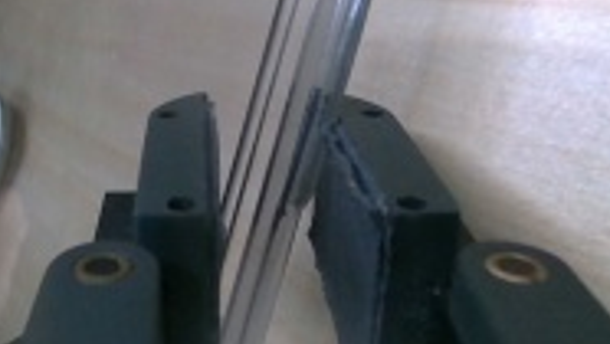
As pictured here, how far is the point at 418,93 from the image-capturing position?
102 millimetres

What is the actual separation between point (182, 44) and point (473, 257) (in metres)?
0.104

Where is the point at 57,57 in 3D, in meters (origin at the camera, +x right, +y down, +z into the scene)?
(-0.076, -0.035, 0.209)

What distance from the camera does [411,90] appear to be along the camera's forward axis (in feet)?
0.341

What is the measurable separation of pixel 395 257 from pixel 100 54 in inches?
5.36

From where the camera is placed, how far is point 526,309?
0.066 m

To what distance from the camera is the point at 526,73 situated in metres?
0.094

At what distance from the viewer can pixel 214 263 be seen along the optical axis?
78 mm

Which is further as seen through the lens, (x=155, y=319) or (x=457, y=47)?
(x=457, y=47)

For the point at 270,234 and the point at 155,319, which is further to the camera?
the point at 270,234

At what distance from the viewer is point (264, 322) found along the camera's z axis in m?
0.100

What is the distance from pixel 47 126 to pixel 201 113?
12.0 cm

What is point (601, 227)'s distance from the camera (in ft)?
0.277

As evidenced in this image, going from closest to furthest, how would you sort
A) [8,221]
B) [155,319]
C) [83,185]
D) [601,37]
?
[155,319], [601,37], [83,185], [8,221]

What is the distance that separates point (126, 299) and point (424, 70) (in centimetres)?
5.8

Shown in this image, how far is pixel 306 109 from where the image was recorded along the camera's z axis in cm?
9.9

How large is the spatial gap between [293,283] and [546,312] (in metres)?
0.040

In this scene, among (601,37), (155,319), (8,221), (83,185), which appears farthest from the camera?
(8,221)

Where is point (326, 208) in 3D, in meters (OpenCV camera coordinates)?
(0.002, 0.004, 0.092)

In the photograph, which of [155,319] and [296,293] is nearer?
[155,319]

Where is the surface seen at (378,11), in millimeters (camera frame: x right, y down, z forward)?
(10, -22, 97)

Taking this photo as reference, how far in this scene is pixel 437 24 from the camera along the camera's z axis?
0.345 ft
